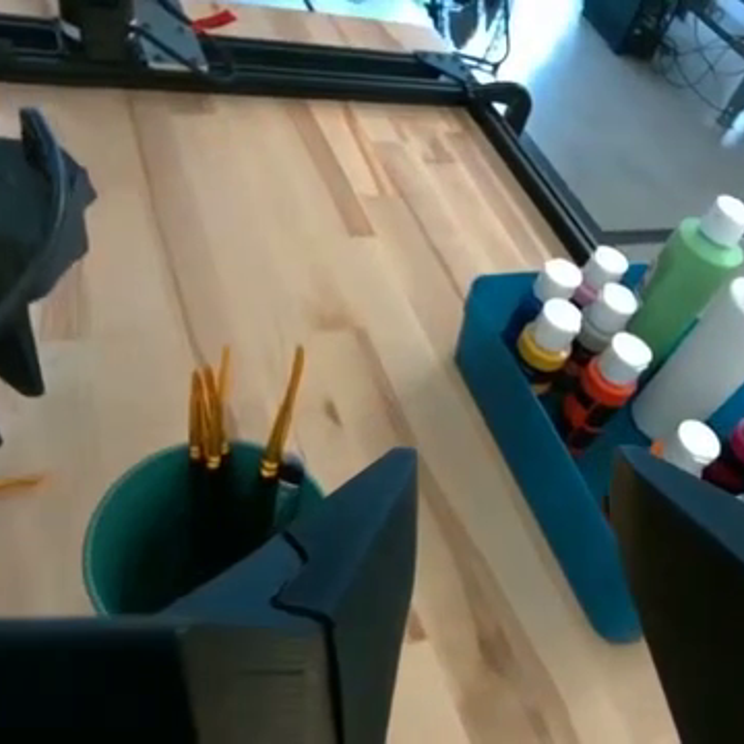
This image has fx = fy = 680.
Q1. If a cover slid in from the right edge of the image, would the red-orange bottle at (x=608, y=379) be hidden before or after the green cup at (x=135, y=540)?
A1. Before

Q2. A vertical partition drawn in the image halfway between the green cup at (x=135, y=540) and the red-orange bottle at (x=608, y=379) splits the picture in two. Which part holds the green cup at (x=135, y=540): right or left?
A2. Left

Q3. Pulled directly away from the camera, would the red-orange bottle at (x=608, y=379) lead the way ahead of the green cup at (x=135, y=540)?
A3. Yes

